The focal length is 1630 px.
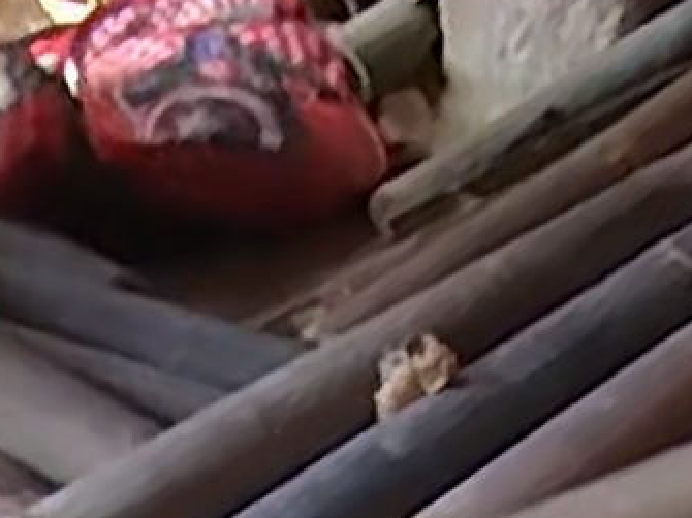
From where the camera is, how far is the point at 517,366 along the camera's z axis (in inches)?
35.50

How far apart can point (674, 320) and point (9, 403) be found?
0.405m

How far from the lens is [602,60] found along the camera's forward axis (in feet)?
4.427

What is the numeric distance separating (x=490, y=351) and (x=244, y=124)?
0.487 meters

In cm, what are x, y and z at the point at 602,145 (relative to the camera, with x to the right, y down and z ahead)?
(19.9, -8.9, 126.1)

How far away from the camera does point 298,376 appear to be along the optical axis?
2.915 feet

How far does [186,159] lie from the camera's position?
131.7 centimetres

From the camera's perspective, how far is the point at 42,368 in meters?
1.039

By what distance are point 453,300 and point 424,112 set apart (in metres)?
0.665

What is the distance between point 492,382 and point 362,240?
48.7 cm

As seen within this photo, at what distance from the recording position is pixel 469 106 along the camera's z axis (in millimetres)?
1589

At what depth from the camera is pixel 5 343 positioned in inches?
41.91

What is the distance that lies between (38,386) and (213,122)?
0.381m

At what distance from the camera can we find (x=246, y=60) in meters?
1.442

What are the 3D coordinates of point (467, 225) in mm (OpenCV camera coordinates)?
(93, -25, 1248)

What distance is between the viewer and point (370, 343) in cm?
91.4

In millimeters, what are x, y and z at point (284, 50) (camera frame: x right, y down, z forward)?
(-52, -182, 1466)

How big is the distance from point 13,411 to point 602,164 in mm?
493
